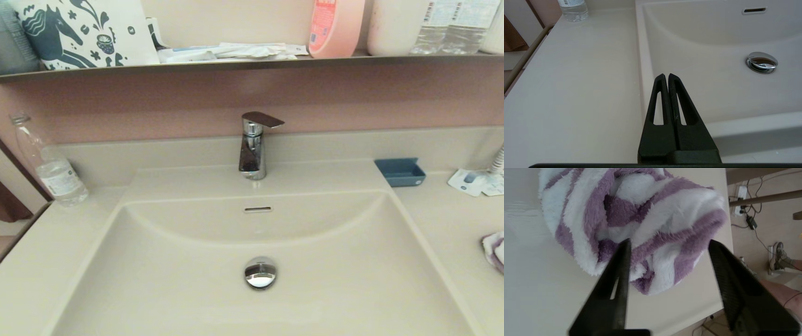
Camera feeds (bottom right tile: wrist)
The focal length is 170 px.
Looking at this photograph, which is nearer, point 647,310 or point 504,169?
point 504,169

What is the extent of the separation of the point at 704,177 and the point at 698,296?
0.178 meters

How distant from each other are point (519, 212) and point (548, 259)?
0.053m

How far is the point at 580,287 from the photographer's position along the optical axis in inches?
7.90

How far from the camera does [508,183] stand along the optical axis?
0.541ft

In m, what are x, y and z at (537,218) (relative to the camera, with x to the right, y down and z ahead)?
(-0.116, -0.034, 0.178)

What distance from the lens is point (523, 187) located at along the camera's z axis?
16.9cm

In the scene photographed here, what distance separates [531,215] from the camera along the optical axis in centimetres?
17.5

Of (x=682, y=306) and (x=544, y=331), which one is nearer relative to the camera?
(x=544, y=331)

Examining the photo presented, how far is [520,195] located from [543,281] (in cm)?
8.8

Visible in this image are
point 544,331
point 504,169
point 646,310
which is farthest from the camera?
point 646,310

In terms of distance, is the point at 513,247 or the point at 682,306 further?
the point at 682,306

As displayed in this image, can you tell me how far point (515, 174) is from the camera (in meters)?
0.166

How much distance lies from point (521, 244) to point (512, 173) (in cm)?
6.6

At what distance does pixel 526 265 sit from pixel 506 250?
22mm

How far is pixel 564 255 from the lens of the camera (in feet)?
0.626

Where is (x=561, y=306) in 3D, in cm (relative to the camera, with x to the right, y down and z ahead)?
(-10.2, 6.1, 19.6)

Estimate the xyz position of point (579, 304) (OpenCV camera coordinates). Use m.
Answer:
(-0.085, 0.061, 0.204)

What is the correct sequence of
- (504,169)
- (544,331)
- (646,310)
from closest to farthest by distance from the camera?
(504,169) → (544,331) → (646,310)

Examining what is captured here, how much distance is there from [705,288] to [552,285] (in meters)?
0.207

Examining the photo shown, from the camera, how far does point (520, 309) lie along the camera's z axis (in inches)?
7.15

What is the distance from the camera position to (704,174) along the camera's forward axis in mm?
254

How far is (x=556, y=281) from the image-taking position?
19.1 centimetres
